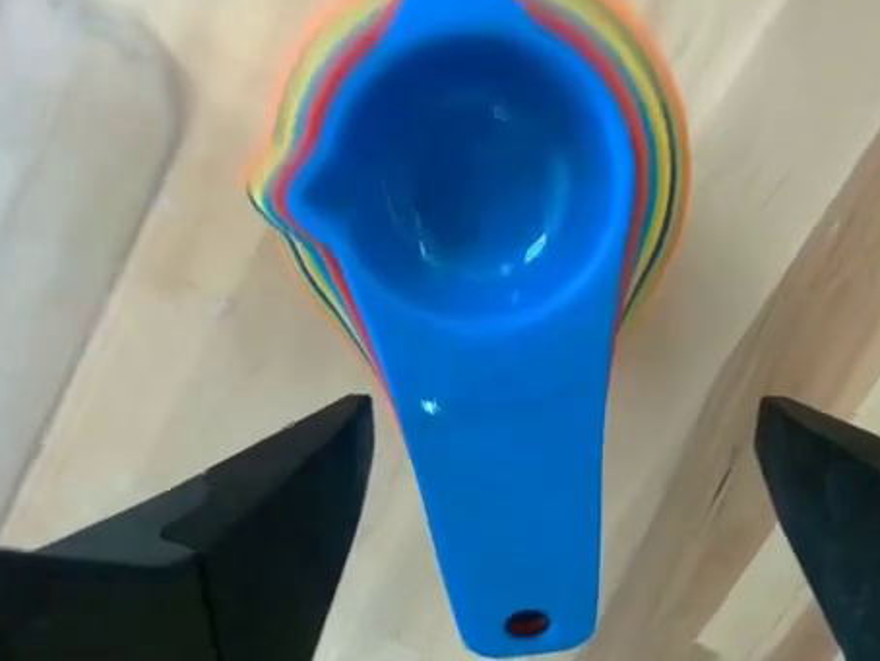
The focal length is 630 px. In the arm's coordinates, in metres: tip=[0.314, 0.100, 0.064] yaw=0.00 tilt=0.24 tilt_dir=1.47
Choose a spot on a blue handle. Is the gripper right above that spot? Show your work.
Blue handle: pixel (502, 526)
Where the gripper would land: (570, 419)
Gap right in the picture ~ -0.013 m
Gap up in the picture ~ -0.022 m
Picture right, in the arm's axes = (cos(yaw), sin(yaw)) = (cos(0.00), sin(0.00)) = (1.000, 0.000)
Picture up, in the arm's axes = (-sin(yaw), cos(yaw)) = (0.000, 1.000)
Move = gap right * picture right + gap up * picture up = -0.013 * (1.000, 0.000) + (-0.022) * (0.000, 1.000) = (-0.013, -0.022) m
Goal = tip + move = (0.314, 0.100) + (-0.013, -0.022) = (0.301, 0.078) m
Length of the move = sqrt((-0.013)**2 + (-0.022)**2) = 0.026 m
Lined up (within 0.02 m)? 0.026 >= 0.02, so no
